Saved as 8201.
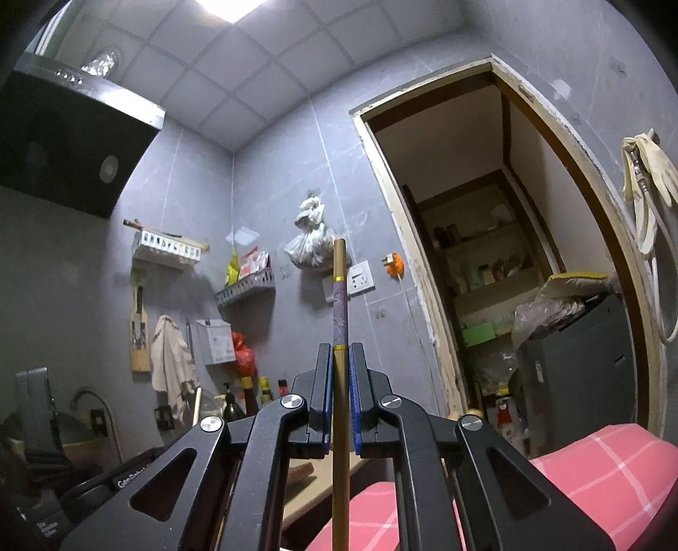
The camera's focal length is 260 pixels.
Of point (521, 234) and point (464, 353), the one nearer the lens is point (464, 353).
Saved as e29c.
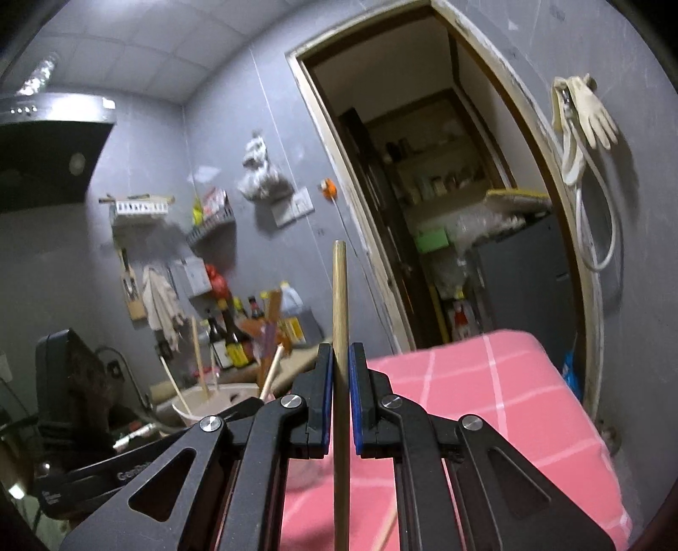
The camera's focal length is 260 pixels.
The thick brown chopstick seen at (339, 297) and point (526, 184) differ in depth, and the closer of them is the thick brown chopstick seen at (339, 297).
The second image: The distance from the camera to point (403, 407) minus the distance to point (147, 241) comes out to -82 centimetres.
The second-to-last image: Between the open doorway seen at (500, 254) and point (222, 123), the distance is 211 centimetres.
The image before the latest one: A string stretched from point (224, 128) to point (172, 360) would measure 127 centimetres.
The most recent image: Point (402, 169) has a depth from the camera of 197 centimetres.
